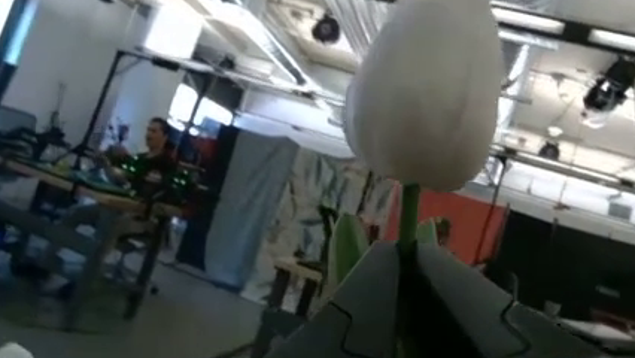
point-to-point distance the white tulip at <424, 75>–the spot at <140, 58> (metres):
4.52
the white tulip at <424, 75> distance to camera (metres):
0.10
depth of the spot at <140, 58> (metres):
4.25
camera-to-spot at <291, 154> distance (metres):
5.42
